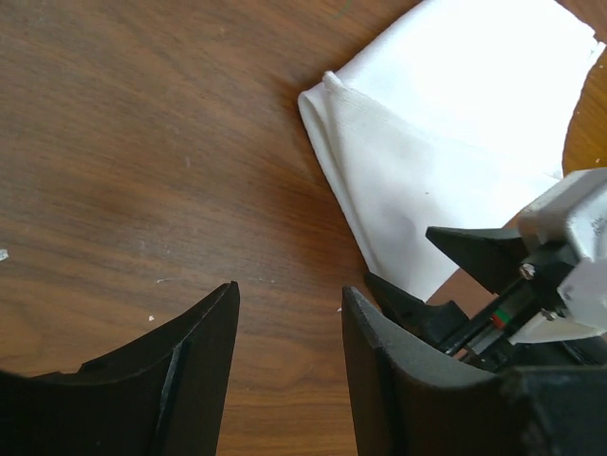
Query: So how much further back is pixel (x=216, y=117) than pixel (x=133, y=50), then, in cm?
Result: 2.9 centimetres.
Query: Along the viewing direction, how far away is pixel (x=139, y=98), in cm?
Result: 20.2 centimetres.
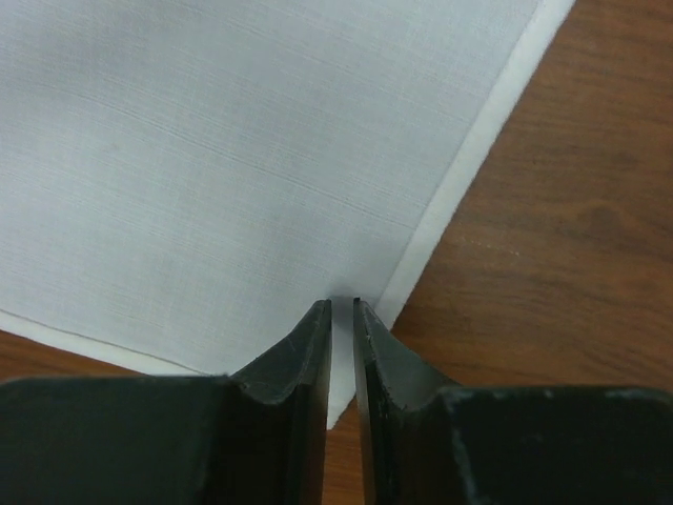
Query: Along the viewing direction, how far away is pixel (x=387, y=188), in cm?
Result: 13.8 centimetres.
